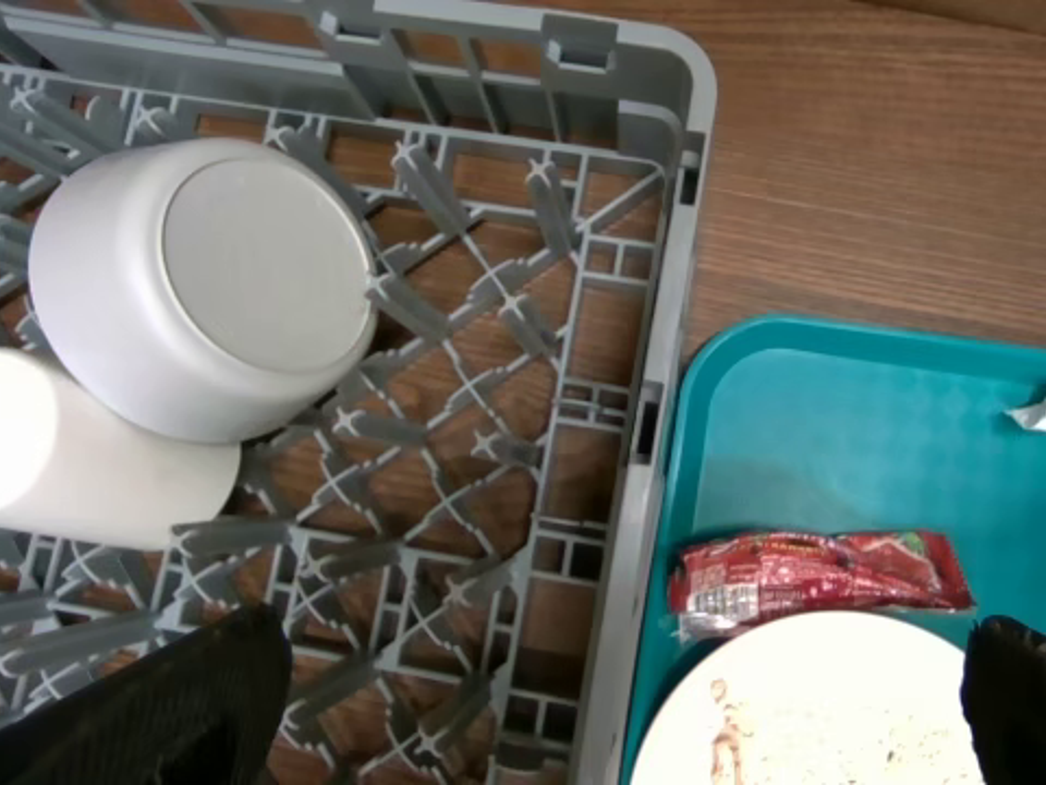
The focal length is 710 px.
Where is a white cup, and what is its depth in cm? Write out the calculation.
Position in the image: (199, 260)
Edge pixels: (179, 142), (229, 441)
Size in the image = √((229 − 179)² + (441 − 142)²) = 303 px
Real size ≈ 10.8 cm
Distance from the camera = focal length × real size ÷ size in the image = 710 × 10.8 ÷ 303 = 25.3 cm
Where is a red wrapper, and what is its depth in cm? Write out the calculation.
Position in the image: (750, 578)
Edge pixels: (671, 591), (955, 562)
Size in the image = √((955 − 671)² + (591 − 562)²) = 285 px
Real size ≈ 13.3 cm
Distance from the camera = focal length × real size ÷ size in the image = 710 × 13.3 ÷ 285 = 33.1 cm
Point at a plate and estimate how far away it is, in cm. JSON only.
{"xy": [818, 705], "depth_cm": 31.5}
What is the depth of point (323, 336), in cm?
27.0
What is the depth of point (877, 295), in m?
0.36
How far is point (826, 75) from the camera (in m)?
0.38
